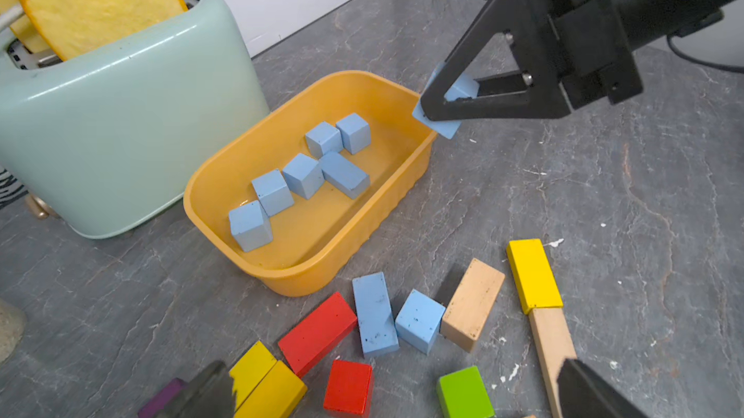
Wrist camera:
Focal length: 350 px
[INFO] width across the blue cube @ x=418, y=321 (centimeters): 3.2
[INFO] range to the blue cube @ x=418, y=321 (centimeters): 27.1
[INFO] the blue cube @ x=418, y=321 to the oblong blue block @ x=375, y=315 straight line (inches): 1.6
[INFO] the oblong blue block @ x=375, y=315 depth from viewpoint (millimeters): 290
